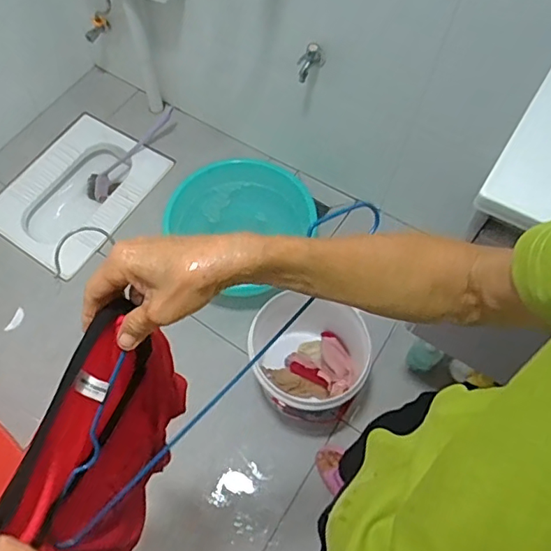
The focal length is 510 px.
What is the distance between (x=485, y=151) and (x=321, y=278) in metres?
1.413

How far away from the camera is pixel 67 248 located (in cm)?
152.9

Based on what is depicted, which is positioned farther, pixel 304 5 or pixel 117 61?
pixel 117 61

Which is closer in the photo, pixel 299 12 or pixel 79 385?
pixel 79 385

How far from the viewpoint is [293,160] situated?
5.576 ft

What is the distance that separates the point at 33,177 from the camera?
1.664m

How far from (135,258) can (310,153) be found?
136.5 centimetres

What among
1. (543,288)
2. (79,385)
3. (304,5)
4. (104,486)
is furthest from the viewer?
(304,5)

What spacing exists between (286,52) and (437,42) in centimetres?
37.2

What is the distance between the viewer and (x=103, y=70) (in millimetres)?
1805

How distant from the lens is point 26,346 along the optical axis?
1.531m

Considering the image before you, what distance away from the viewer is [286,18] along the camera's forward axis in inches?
48.95

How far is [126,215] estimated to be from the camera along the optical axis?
1.676 metres

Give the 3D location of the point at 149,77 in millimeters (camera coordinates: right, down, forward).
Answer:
(-443, -694, 1690)

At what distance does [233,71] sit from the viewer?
1431 millimetres

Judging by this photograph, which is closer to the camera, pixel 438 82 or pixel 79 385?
pixel 79 385

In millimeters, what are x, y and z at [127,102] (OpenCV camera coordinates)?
(-570, -667, 1853)

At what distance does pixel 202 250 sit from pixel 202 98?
53.85 inches

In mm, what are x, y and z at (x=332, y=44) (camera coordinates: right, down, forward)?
(145, -602, 1295)

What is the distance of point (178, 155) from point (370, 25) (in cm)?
82.2

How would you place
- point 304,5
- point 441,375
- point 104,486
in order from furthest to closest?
1. point 441,375
2. point 304,5
3. point 104,486

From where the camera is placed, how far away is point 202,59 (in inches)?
56.08

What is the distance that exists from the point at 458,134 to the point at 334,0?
0.600m
